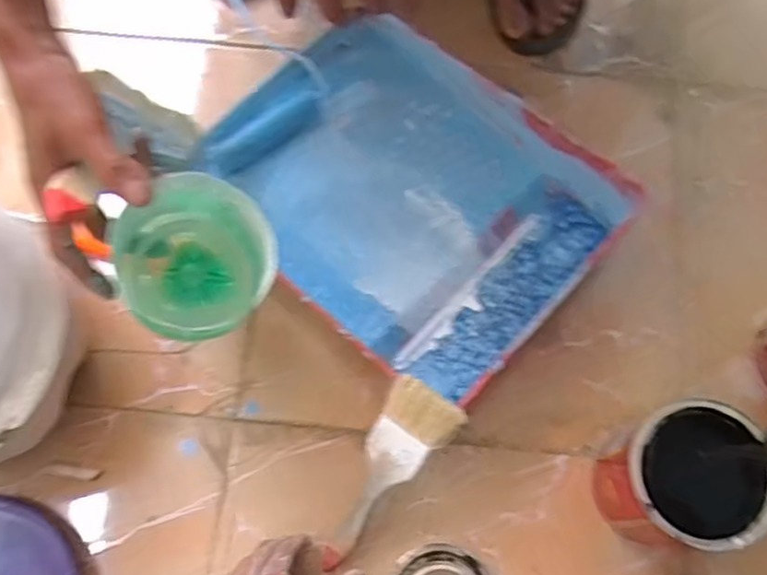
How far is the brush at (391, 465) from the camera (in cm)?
52.7
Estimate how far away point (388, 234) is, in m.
0.59
